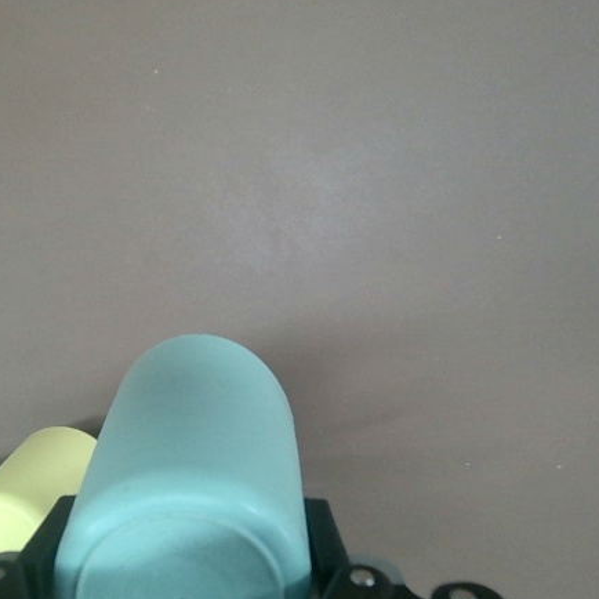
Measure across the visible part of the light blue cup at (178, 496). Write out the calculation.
Physical size ≈ 5.2 cm
Opposite edges: (79, 496), (301, 496)
Apparent size = 301 - 79 = 222 px
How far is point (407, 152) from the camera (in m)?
0.40
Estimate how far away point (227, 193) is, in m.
0.41
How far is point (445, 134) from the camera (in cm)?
39.3
